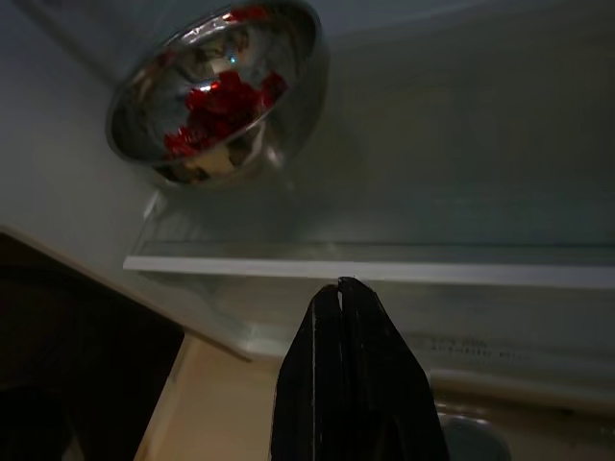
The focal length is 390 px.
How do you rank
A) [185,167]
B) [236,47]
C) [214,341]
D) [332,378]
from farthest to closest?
[214,341]
[236,47]
[185,167]
[332,378]

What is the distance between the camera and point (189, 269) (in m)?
0.294

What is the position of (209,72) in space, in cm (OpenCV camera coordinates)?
(-8.4, -13.0, 32.8)

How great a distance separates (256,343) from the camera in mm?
484

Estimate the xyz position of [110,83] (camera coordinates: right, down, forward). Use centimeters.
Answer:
(-16.3, -11.8, 31.8)

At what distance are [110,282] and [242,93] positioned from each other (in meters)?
0.193

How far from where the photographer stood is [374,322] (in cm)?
8.1

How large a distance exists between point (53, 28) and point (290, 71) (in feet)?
0.577

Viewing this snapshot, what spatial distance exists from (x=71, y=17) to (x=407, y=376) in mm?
352

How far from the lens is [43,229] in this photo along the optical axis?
28.2cm

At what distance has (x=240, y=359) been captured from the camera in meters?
0.556

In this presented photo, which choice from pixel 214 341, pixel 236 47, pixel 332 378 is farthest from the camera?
pixel 214 341

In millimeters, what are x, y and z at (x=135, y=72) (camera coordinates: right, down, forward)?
(-146, -129, 325)

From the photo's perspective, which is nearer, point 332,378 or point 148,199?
point 332,378

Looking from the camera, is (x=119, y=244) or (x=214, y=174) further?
(x=119, y=244)

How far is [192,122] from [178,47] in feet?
0.223

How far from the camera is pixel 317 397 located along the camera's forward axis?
0.221 ft

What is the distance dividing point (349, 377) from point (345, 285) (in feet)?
0.089

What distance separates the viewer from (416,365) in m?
0.073

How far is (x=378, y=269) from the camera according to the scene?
23.5 centimetres

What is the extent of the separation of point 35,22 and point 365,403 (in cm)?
33.8

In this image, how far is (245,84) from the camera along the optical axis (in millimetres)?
315

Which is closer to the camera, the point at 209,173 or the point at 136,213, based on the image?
the point at 209,173
